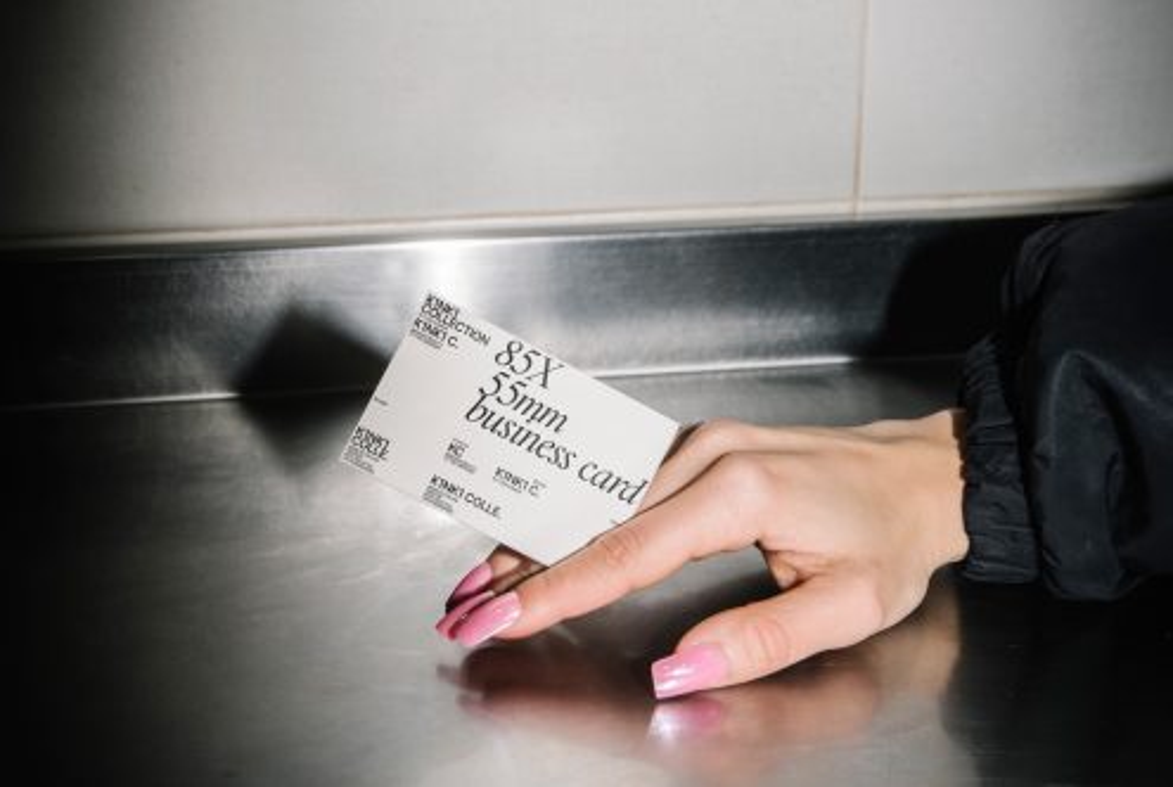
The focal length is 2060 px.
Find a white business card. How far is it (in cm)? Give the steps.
Position in the image: (505, 437)
Edges: (377, 387), (645, 491)
Size in the image = sqrt((645 - 377)^2 + (491 - 387)^2) = 287 px
Real size ≈ 8.3 cm
Distance = focal length * real size / size in the image = 2060 * 8.3 / 287 = 59.6 cm
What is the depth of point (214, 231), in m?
0.831
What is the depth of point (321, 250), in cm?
80.2
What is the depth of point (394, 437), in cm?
59.7
